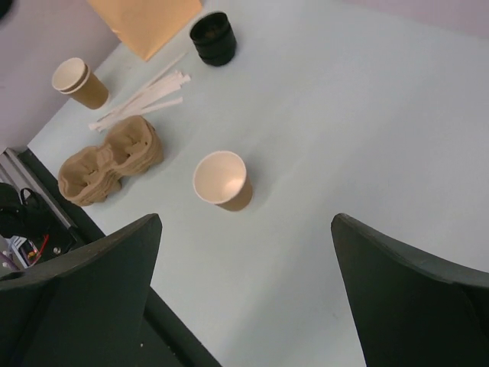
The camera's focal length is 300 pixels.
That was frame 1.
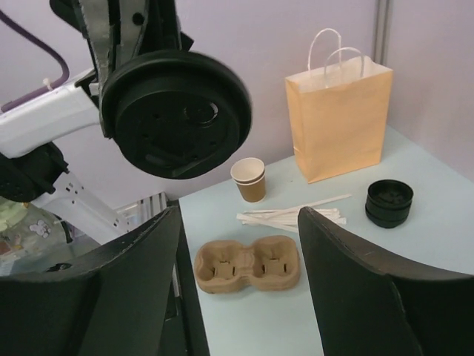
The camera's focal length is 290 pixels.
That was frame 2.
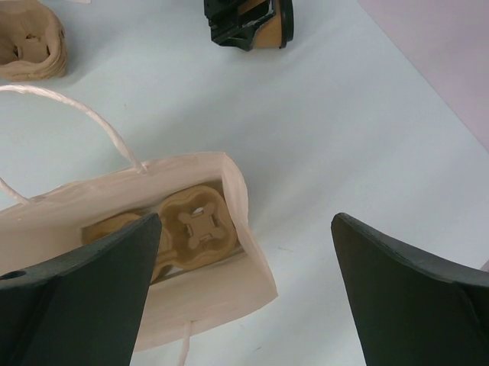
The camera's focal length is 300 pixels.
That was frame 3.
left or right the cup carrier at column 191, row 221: Left.
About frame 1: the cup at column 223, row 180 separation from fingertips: 37cm.
